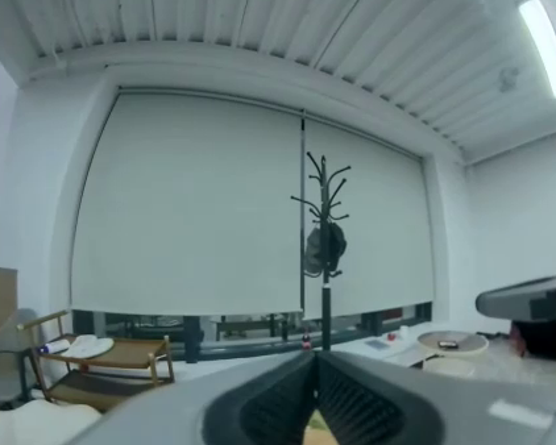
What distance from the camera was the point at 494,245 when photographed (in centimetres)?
187.1

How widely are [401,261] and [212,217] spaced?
1858 mm

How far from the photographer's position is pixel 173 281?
126.1 centimetres

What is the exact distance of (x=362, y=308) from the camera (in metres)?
1.578

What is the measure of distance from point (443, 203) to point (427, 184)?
0.344 m

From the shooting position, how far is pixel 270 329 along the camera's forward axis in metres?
1.563

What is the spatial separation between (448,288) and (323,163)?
6.846 feet

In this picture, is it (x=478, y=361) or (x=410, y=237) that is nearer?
(x=478, y=361)

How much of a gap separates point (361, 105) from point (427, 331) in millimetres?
2482

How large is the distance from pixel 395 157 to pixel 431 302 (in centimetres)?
186.8

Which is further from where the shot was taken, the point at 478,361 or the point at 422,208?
the point at 422,208

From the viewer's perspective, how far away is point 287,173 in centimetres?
167.2

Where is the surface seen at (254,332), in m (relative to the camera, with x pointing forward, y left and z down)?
(1.530, 0.218, 0.919)

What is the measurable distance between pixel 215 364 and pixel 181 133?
1.750 metres

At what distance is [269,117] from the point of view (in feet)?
5.746

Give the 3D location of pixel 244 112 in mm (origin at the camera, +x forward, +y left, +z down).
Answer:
(1695, 314, -974)

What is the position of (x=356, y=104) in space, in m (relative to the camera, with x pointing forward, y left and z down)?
(1.736, -0.722, -1.181)

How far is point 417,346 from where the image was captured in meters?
1.356

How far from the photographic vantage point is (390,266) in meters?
1.765

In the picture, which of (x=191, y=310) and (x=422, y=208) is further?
(x=422, y=208)

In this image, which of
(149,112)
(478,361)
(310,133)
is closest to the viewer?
(478,361)

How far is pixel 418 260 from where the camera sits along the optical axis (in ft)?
6.244

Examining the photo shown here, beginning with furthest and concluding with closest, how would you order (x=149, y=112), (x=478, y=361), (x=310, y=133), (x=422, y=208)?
(x=422, y=208) > (x=310, y=133) > (x=149, y=112) > (x=478, y=361)
